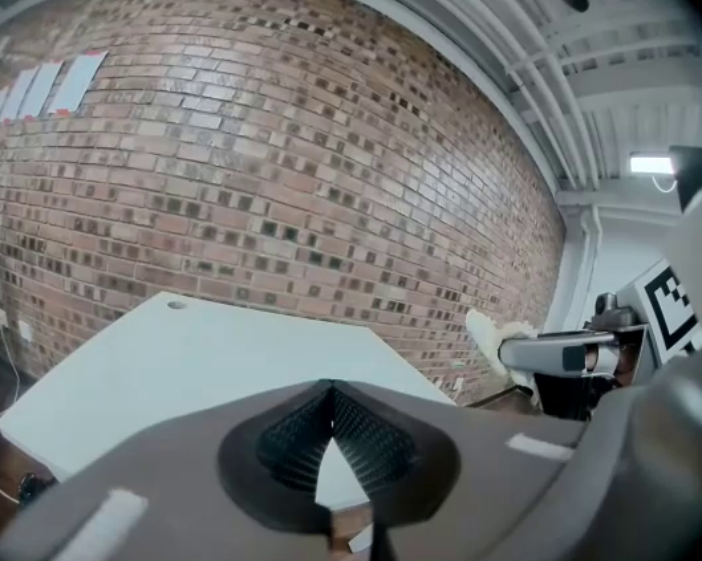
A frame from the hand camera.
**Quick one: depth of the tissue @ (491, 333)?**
About 163 millimeters.

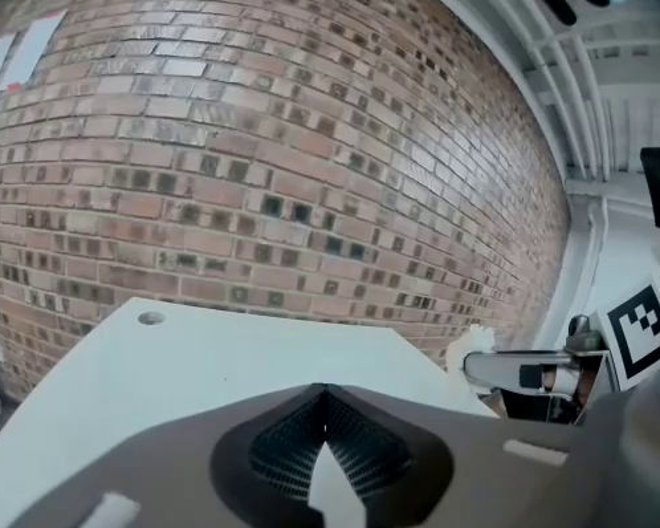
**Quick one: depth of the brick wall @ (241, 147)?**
About 421 millimeters.

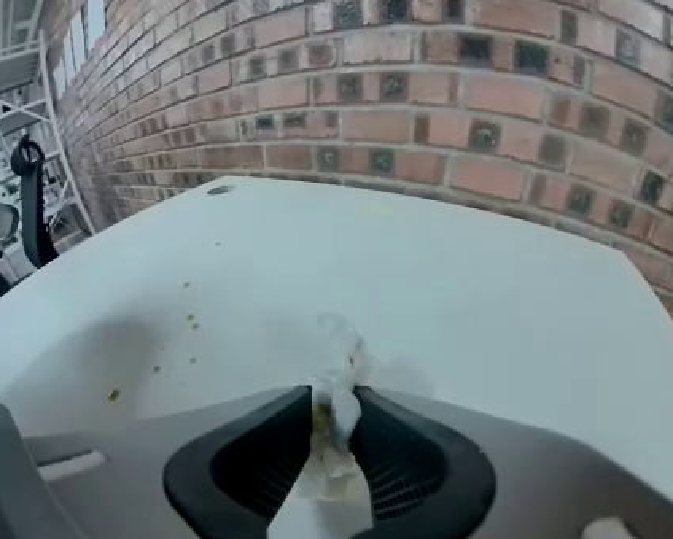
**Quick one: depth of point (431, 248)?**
About 240 millimeters.

